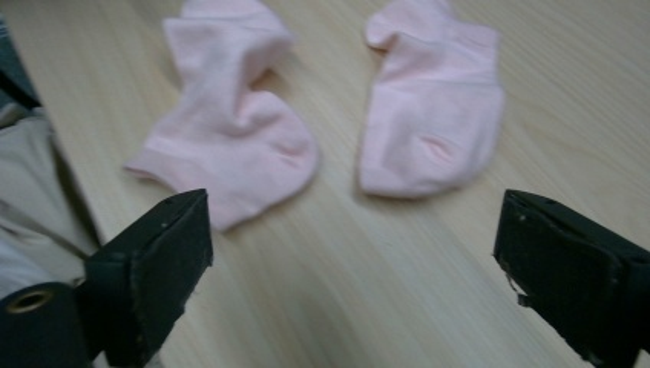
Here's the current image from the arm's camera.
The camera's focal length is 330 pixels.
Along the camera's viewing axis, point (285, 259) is 6.5 inches out.
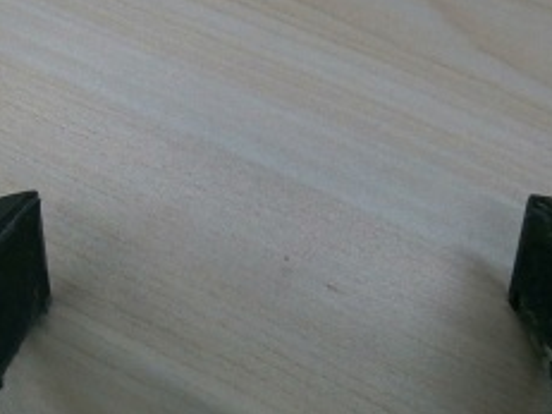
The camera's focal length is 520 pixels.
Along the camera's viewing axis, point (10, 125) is 4.5 inches out.
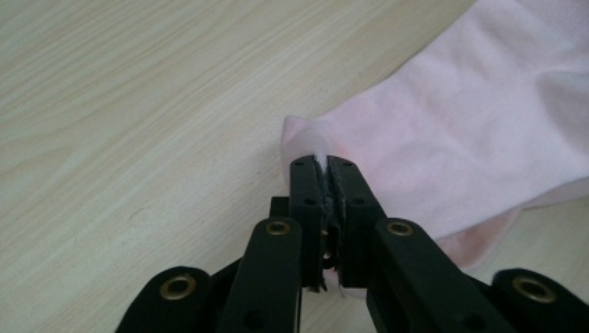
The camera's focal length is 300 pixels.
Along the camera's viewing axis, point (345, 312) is 5.6 inches out.
